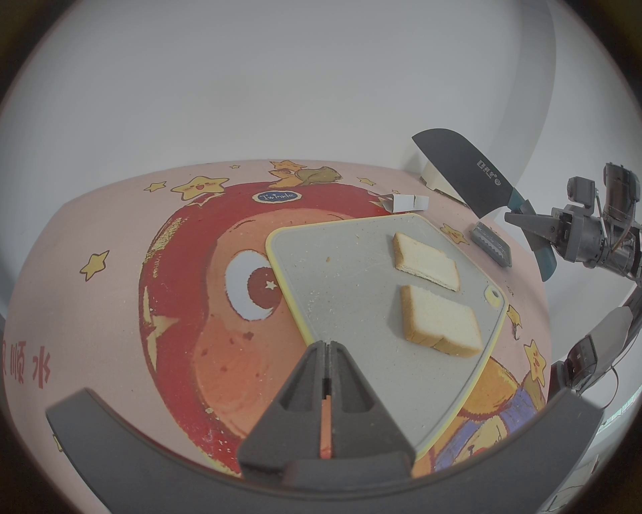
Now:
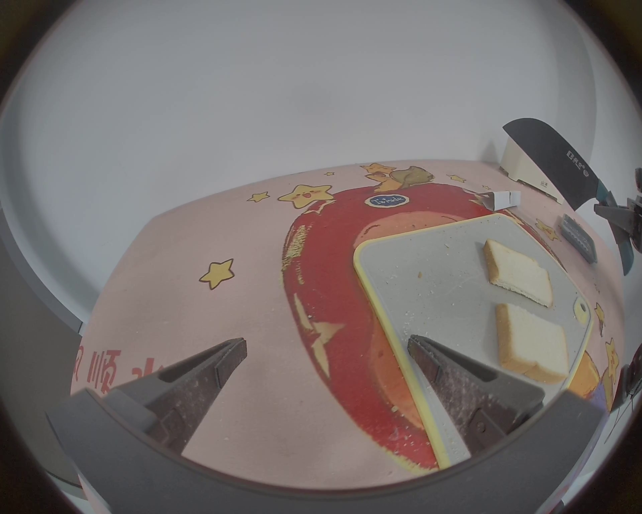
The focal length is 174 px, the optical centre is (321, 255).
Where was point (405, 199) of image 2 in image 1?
[297, 196]
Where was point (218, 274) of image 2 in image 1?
[94, 266]
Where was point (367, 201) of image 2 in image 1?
[255, 196]
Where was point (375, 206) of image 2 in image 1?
[260, 201]
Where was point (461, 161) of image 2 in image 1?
[382, 168]
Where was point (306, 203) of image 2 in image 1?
[195, 195]
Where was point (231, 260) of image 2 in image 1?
[107, 252]
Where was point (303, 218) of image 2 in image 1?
[183, 210]
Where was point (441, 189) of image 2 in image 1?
[343, 190]
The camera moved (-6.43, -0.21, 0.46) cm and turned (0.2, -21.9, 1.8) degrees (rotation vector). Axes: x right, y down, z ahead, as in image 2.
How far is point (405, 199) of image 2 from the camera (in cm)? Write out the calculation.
In image 1: (297, 196)
Lens distortion: too large to triangulate
Depth ≈ 22.2 cm
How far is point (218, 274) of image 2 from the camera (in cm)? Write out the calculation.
In image 1: (94, 266)
Lens distortion: too large to triangulate
Depth ≈ 14.7 cm
